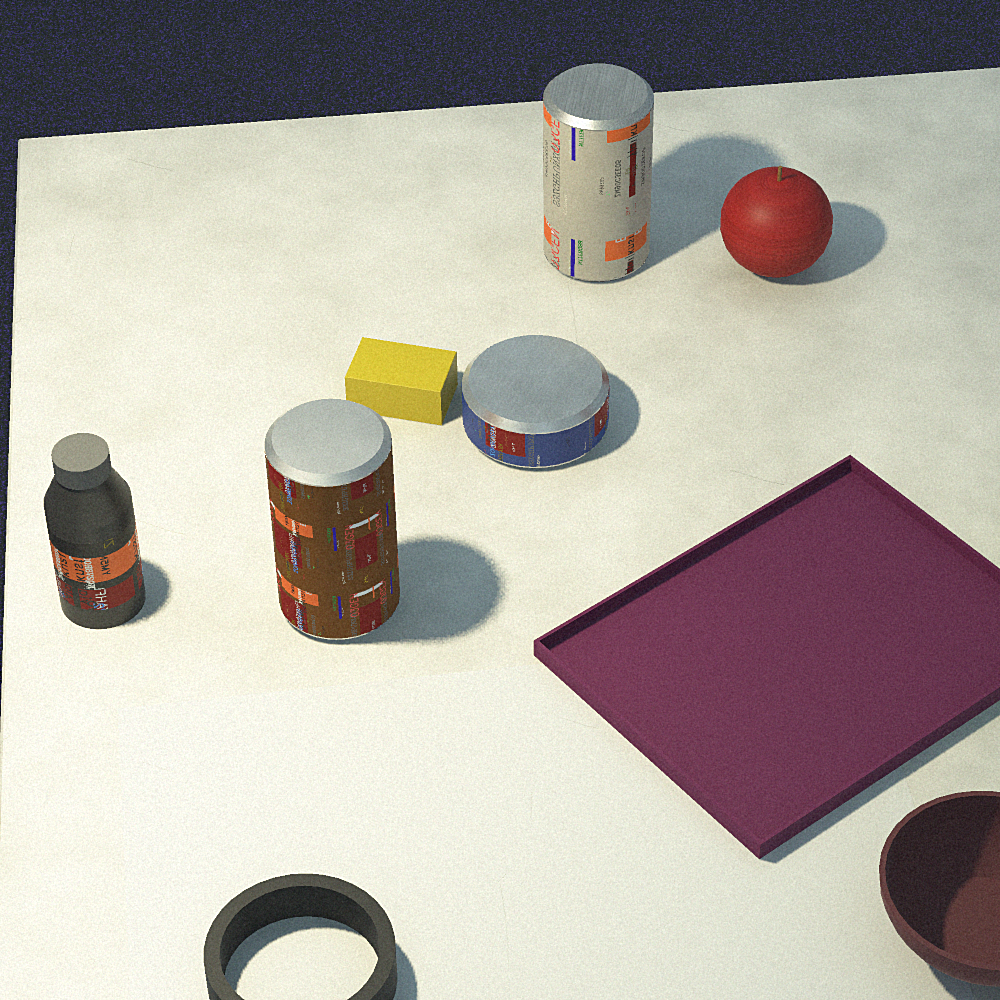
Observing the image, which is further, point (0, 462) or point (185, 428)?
point (0, 462)

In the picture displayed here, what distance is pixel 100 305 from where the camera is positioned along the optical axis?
171.7 cm

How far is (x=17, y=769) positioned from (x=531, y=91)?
6.945ft

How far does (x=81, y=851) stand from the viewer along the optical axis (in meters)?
1.41

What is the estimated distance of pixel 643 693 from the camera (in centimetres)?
147.5

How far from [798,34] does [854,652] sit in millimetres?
2145

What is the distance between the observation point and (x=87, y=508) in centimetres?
146.2

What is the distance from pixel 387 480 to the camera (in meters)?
1.45

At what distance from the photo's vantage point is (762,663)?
1.49 m

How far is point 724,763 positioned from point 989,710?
0.479ft

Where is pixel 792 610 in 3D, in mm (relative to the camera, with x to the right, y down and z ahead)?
(158, 60, 1517)

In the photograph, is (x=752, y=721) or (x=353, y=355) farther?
(x=353, y=355)

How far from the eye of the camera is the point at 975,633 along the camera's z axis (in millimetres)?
1503

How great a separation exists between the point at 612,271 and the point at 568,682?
1.105ft

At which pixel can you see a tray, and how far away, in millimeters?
[793, 653], 1494 millimeters

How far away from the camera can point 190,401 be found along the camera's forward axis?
65.03 inches

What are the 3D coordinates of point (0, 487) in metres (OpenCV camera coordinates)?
(-0.524, -0.013, 2.940)
